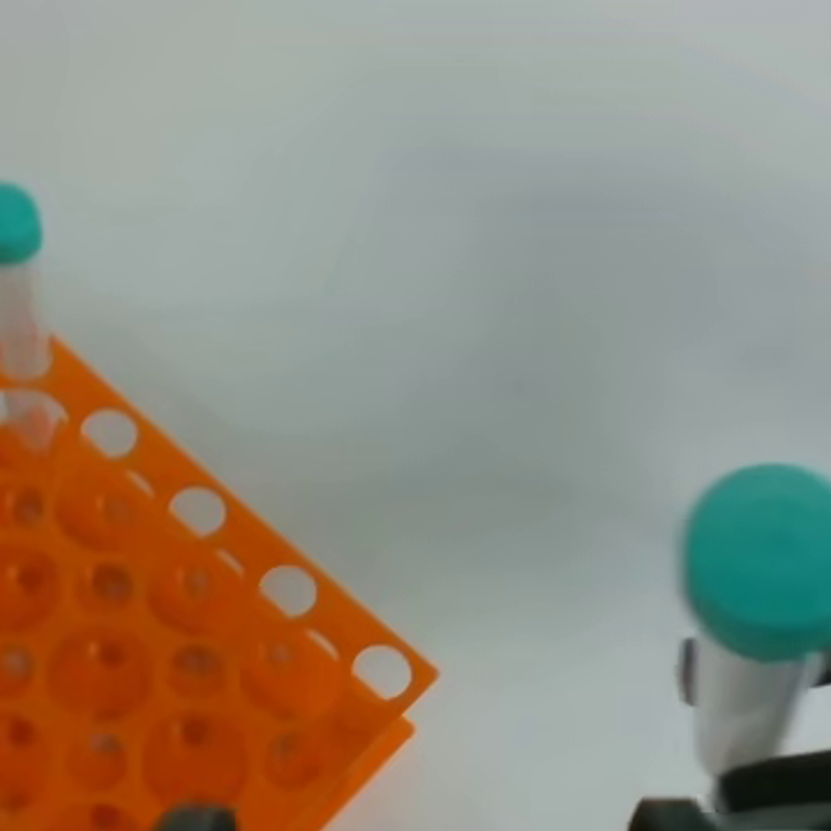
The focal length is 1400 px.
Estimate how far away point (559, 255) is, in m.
0.52
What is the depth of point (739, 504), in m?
0.15
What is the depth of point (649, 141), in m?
0.56
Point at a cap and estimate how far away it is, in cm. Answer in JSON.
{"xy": [776, 564], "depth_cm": 15.1}
